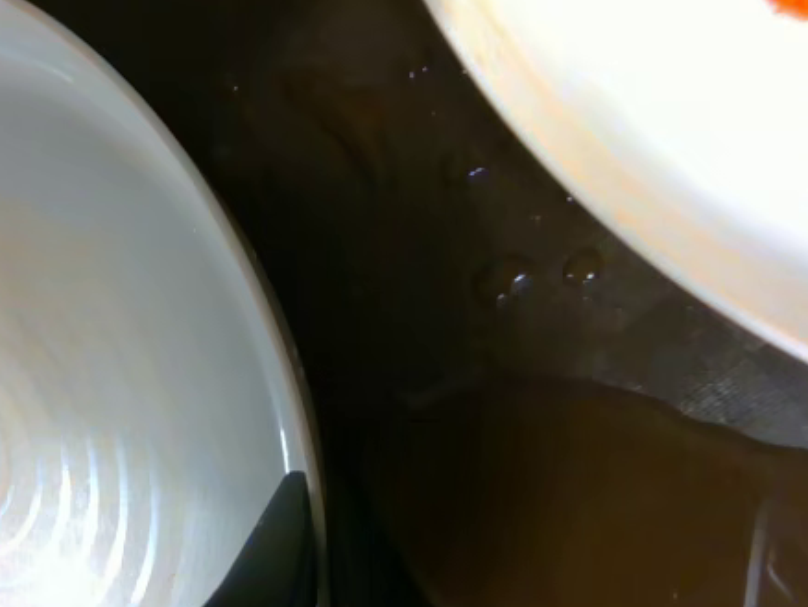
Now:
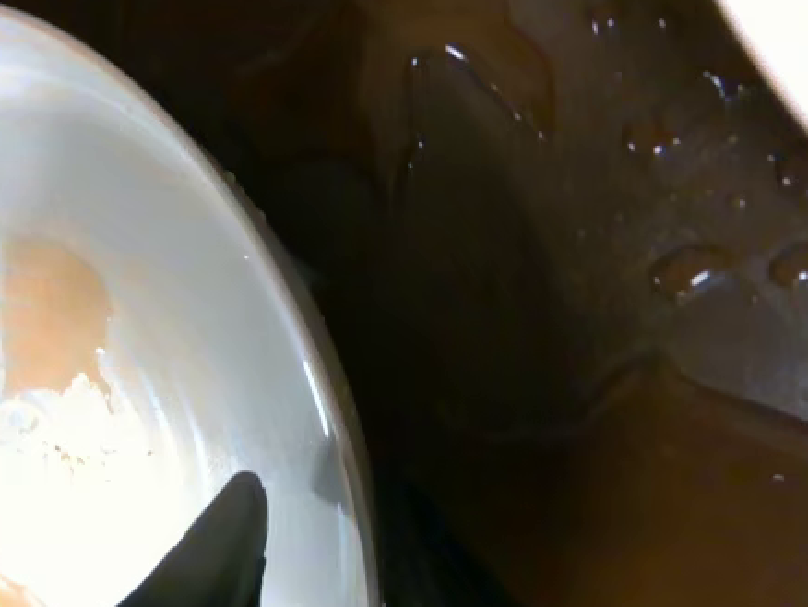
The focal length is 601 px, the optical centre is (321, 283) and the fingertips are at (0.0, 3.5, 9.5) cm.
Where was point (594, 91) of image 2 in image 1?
[415, 128]
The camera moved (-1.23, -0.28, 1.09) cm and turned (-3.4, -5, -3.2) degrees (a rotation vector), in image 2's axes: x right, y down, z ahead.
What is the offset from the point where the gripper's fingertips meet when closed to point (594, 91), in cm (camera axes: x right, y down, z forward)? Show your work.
Same point in image 1: (415, 128)
Lens distortion: small
Without the rotation = (415, 128) rotated by (3.4, 5, 3.2) degrees = (482, 93)
Parallax in x = 482 - 594 = -112 px
Pixels from centre = 482 - 321 = 161 px
Depth = (focal length * move right - pixels from centre * move ahead) / parallax = (601 * (-1.23) - 161 * 1.09) / (-112) = (-739.23 - 175.49) / (-112) = -914.72 / (-112) = 8.2 cm
Right of the camera = (x - centre x) * depth / focal length = (594 - 321) * 8.2 / 601 = 3.7 cm
Down from the camera = (y - centre y) * depth / focal length = (91 - 283) * 8.2 / 601 = -2.6 cm
Offset = (right, down, depth) - fingertips = (3.7, -2.6, 8.2) - (0.0, 3.5, 9.5) = (3.7, -6.1, -1.3) cm
Between the fingers? no
